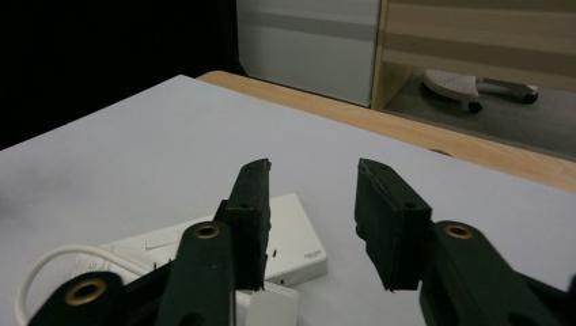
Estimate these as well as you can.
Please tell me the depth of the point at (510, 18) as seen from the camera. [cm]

109.7

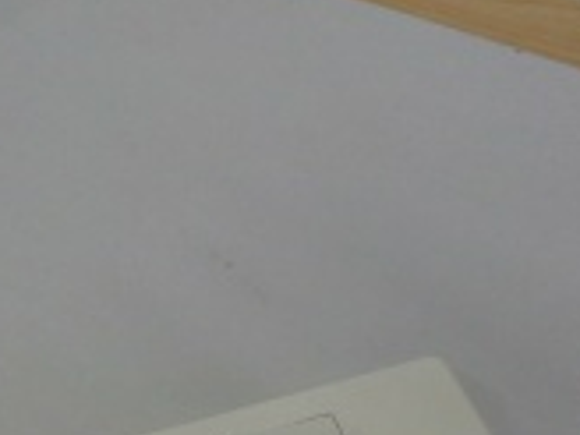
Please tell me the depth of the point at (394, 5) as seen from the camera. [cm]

41.7

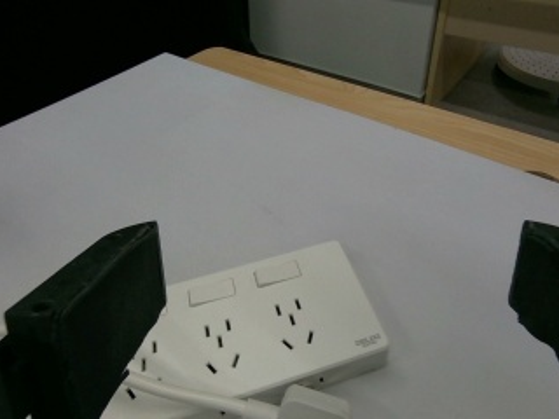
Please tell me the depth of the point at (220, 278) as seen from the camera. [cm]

25.4

